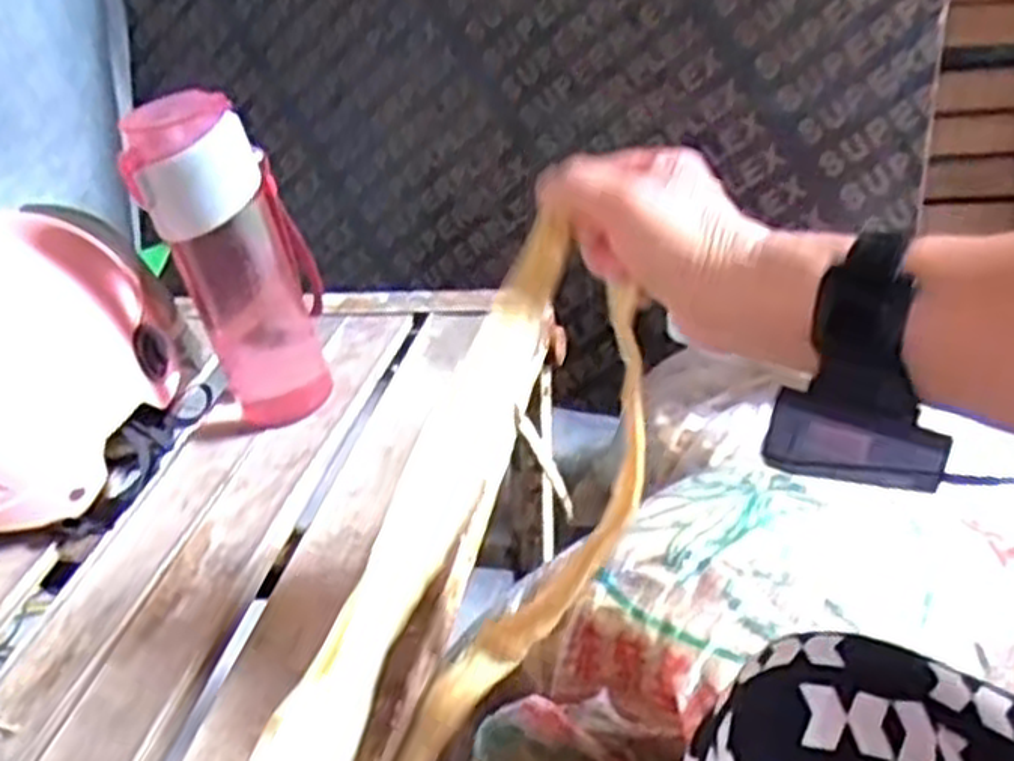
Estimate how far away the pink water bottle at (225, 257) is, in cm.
67.1
